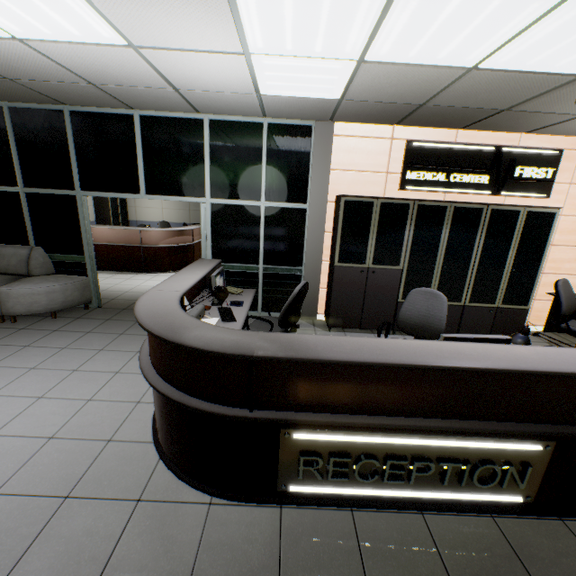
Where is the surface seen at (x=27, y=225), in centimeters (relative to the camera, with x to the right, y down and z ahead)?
(-446, -107, 493)

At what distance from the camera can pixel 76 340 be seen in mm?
4129

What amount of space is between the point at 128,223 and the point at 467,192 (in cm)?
1070

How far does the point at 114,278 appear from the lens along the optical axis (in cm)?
723

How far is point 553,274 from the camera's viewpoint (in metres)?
5.14

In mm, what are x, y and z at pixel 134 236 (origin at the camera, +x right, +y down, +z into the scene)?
(-4042, -1363, 7586)

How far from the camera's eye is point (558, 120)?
3766 millimetres

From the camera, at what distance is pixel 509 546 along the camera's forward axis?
1.87m

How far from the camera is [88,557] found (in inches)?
66.5

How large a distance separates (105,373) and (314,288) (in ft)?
11.0

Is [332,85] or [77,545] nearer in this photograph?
[77,545]

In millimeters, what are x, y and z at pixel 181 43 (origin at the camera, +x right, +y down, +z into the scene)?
(-897, -2055, 2422)

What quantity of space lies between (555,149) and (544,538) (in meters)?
5.26

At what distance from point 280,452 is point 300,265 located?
11.7 ft

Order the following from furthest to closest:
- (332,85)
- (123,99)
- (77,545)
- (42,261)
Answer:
(42,261) → (123,99) → (332,85) → (77,545)

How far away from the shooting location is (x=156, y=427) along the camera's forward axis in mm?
2584

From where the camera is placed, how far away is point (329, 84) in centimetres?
306

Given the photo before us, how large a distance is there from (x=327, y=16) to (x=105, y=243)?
7.58m

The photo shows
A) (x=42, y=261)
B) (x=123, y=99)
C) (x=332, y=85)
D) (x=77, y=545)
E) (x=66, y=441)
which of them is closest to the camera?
(x=77, y=545)

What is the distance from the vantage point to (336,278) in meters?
4.61

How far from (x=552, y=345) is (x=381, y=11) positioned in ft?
18.4

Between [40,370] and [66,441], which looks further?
[40,370]

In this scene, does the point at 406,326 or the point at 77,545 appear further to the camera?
the point at 406,326
